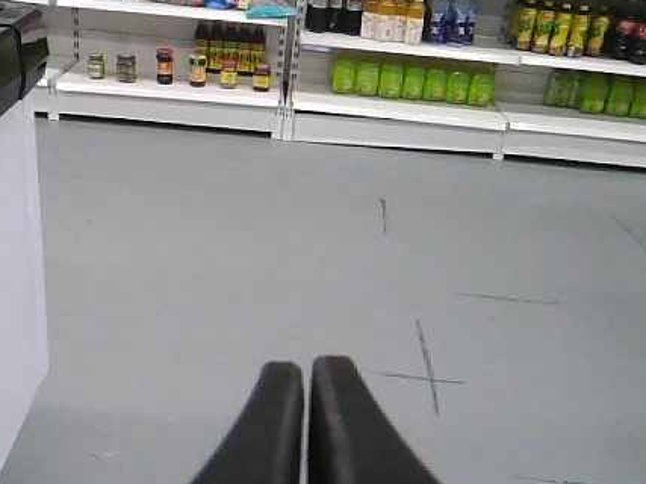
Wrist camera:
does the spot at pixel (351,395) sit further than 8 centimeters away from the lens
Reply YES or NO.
YES.
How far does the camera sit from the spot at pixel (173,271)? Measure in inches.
Approximately 78.9 inches.
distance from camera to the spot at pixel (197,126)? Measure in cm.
Approximately 308.9 centimeters.
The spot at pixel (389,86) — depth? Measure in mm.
Approximately 3202 millimeters.
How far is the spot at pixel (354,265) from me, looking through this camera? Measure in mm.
Approximately 2158 millimeters.
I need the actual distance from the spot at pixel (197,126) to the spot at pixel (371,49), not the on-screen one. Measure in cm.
Approximately 78.1 centimeters.
